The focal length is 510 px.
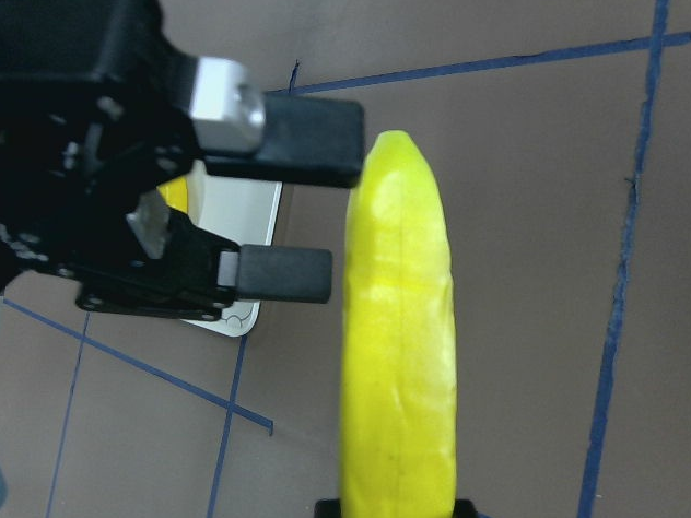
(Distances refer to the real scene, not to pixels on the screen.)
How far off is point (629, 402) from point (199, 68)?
14.33 inches

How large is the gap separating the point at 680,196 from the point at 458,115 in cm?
20.2

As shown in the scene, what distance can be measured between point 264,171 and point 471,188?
0.33m

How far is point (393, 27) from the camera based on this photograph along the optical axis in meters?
0.55

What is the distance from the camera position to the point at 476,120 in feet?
1.54

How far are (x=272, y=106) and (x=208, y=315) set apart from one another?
132 mm

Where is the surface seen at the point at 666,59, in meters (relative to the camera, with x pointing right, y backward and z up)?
(0.243, -0.379, 0.151)

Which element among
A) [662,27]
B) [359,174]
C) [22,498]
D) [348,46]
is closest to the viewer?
[359,174]

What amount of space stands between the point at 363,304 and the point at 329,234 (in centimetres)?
42.7

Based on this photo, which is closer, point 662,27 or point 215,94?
point 215,94

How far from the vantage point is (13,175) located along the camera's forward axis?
0.506ft

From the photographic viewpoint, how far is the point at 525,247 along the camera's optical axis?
1.389ft

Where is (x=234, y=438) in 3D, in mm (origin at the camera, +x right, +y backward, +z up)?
(-132, -602, -214)

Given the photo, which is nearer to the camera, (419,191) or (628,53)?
(419,191)

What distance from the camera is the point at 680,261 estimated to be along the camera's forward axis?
0.35 metres

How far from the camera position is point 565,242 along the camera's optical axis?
404 mm

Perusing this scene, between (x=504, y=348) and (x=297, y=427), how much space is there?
24.6cm

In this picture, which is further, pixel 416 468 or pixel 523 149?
pixel 523 149

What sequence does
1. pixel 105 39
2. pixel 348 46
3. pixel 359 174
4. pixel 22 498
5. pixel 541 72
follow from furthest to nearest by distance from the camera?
pixel 22 498, pixel 348 46, pixel 541 72, pixel 359 174, pixel 105 39

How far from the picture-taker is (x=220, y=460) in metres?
0.61

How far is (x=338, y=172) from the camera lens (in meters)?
0.17

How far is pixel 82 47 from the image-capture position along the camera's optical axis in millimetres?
124

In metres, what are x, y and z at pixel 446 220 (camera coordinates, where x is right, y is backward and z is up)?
(0.095, -0.473, 0.036)
